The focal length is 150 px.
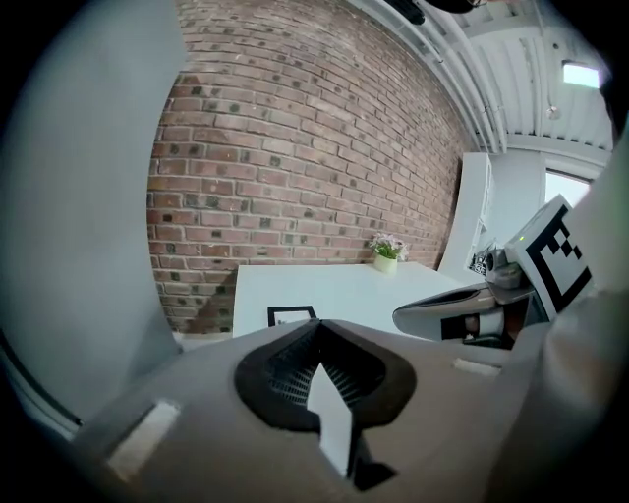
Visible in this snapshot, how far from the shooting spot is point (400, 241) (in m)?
0.719

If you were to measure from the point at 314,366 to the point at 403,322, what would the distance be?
0.315ft

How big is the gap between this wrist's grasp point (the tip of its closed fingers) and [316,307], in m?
0.288

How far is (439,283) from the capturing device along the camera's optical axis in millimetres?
683

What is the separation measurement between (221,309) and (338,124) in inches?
37.75

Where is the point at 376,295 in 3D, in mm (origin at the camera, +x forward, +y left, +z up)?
(489, -213, -165)

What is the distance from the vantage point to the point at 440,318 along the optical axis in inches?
3.73

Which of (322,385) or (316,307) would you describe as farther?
(316,307)

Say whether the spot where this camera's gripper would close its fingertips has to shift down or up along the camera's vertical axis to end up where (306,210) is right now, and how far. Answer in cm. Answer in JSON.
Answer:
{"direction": "up", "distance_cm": 20.9}

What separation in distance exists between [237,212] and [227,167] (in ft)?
0.530

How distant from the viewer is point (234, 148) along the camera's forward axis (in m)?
0.410

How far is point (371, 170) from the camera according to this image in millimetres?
657

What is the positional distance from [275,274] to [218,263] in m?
0.233

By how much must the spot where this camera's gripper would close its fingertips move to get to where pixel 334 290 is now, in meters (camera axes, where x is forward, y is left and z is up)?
(0.375, -0.053, -0.087)

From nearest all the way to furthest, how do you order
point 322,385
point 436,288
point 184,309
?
point 322,385, point 184,309, point 436,288

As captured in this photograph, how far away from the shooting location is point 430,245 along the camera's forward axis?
116.0cm

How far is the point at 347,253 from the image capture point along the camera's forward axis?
0.757m

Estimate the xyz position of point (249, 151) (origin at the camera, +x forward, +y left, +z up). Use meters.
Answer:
(0.433, 0.233, 0.336)

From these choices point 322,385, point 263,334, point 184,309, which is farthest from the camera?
point 184,309

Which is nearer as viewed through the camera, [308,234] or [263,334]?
[263,334]

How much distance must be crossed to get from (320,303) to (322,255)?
1.042 feet

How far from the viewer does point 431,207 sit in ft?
3.279

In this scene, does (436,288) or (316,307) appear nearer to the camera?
(316,307)

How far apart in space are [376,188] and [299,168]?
420 mm

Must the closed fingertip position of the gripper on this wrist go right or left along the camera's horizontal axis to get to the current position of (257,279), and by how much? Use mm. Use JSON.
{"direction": "left", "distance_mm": 203}

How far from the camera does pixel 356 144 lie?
58.3cm

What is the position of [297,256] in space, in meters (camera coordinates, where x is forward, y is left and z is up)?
(0.643, 0.084, -0.036)
